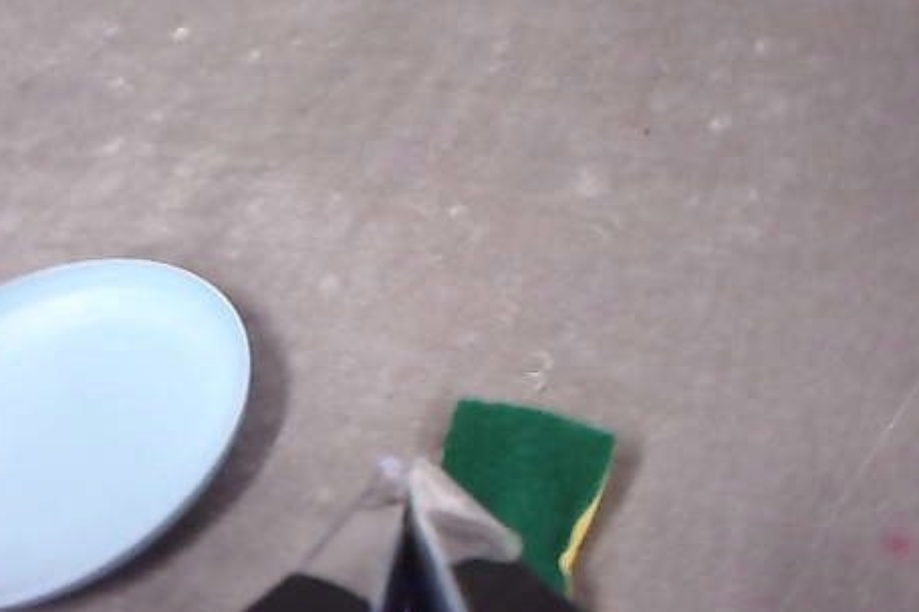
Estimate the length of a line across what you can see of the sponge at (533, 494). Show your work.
Physical span ≈ 6.3 cm
Opposite edges: (441, 464), (594, 515)
Apparent span = √((594 - 441)² + (515 - 464)²) = 161 px
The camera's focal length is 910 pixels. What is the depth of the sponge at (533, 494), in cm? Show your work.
Distance from the camera = focal length × physical span / apparent span = 910 × 6.3 / 161 = 35.6 cm
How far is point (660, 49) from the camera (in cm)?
59.3
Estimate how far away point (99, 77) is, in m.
0.682
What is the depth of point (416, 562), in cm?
11.3
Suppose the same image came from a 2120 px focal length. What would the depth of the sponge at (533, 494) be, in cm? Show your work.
Distance from the camera = focal length × physical span / apparent span = 2120 × 6.3 / 161 = 83.0 cm
